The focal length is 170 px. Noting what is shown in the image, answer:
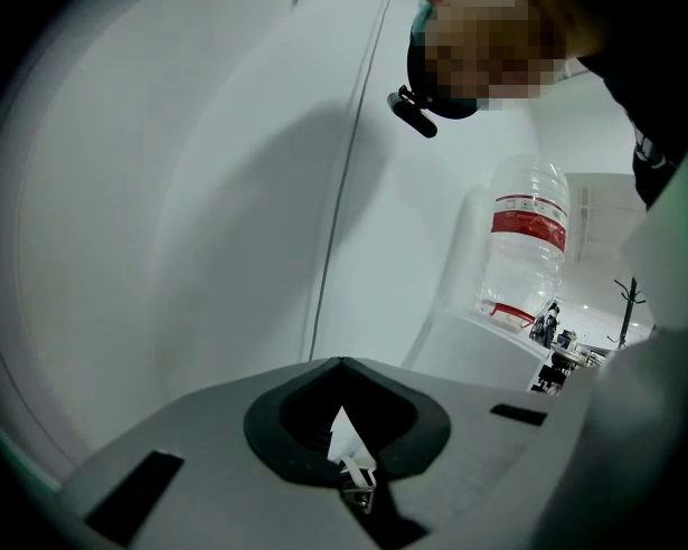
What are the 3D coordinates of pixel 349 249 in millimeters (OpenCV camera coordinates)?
(10, -47, 310)

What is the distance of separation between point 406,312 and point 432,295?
0.092 m

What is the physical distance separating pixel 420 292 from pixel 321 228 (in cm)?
28.3

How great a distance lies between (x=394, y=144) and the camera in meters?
0.297

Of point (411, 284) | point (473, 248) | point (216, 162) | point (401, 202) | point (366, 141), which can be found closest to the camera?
point (216, 162)

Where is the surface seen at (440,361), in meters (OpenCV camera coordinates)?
(0.253, 0.227, 0.382)

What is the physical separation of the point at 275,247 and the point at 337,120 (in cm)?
26.1

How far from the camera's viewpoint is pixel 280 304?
0.928 ft

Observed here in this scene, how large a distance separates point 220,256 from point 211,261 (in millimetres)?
17

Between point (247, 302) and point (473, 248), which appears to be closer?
point (247, 302)

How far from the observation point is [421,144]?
319 mm

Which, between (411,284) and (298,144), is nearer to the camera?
(298,144)

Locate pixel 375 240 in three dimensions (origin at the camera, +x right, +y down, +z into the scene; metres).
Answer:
(0.061, -0.067, 0.325)

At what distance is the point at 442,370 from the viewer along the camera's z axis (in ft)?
1.206

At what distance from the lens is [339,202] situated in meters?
0.285

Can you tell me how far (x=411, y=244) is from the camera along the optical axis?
36.0cm

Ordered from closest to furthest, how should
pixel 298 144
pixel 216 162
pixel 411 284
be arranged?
pixel 216 162
pixel 298 144
pixel 411 284

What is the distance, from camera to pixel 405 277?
37.2cm

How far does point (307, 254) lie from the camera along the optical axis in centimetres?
28.3

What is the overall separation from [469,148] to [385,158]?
35.6cm

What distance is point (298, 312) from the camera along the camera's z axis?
0.298 m

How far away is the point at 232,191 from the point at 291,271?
161 mm
